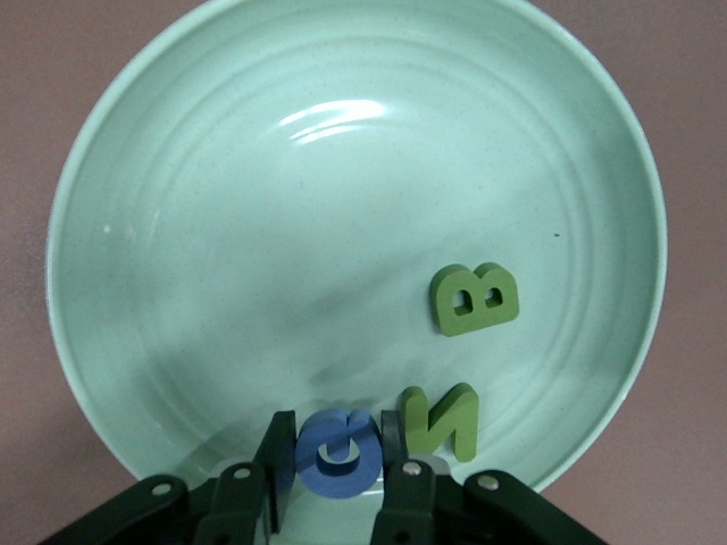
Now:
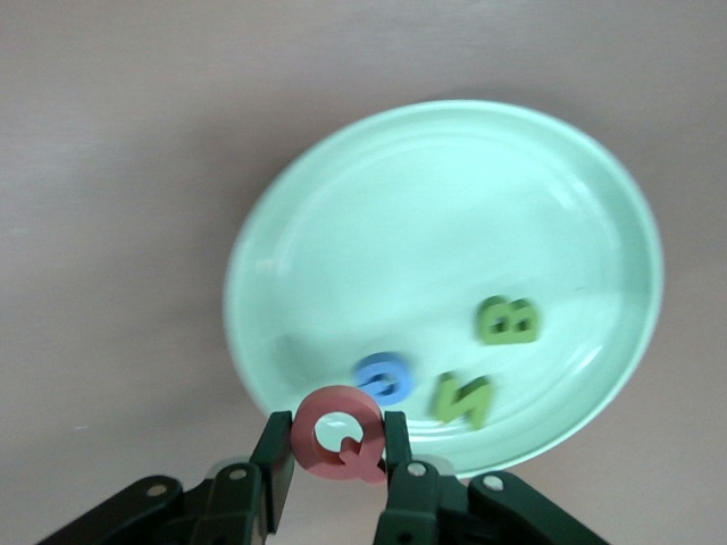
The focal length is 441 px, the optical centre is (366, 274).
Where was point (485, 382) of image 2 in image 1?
[464, 389]
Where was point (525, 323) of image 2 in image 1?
[496, 292]
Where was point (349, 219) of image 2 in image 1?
[222, 190]
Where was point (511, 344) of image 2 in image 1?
[485, 328]
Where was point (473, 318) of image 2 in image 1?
[425, 302]
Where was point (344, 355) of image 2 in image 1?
[263, 390]
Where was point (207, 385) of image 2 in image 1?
[79, 473]
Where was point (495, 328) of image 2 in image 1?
[459, 310]
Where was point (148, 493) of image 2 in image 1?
on the gripper
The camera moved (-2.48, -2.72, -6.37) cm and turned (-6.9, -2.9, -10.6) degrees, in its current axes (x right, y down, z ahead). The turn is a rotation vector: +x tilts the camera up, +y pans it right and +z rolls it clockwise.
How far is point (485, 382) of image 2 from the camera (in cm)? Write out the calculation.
Match in image 1: (464, 389)
Lens distortion: small
Without the rotation = (464, 389) rotated by (6.9, 2.9, 10.6) degrees = (467, 353)
Parallax in y = 353 - 382 = -29 px
Pixels from centre = 353 - 274 = 79 px
Depth = (focal length × move down - pixels from centre × move ahead) / parallax = (441 × (-2.72) - 79 × (-6.37)) / (-29) = (-1199.52 - (-503.23)) / (-29) = -696.29 / (-29) = 24.0 cm
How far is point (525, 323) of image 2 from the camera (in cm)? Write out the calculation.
Match in image 1: (496, 292)
Lens distortion: small
Without the rotation = (496, 292) rotated by (6.9, 2.9, 10.6) degrees = (520, 265)
Parallax in y = 265 - 323 = -58 px
Pixels from centre = 265 - 274 = -9 px
Depth = (focal length × move down - pixels from centre × move ahead) / parallax = (441 × (-2.72) - (-9) × (-6.37)) / (-58) = (-1199.52 - 57.33) / (-58) = -1256.85 / (-58) = 21.7 cm
